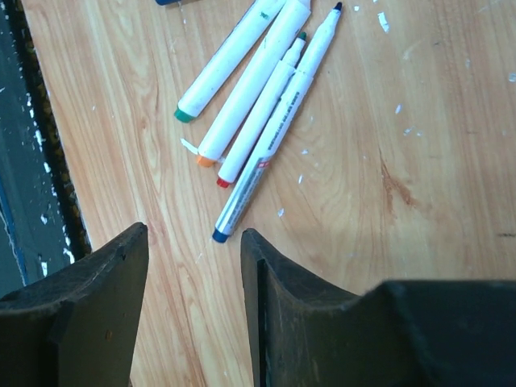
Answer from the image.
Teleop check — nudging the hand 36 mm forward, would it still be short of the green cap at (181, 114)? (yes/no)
yes
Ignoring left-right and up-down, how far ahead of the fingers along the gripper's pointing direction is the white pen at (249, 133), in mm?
I'd say 55 mm.
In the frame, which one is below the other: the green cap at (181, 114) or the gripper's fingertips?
The gripper's fingertips appear below the green cap at (181, 114) in the frame.
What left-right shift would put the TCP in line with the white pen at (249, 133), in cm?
Around 2.8 cm right.
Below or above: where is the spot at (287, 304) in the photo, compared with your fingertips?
In the photo, the spot at (287, 304) is below the fingertips.
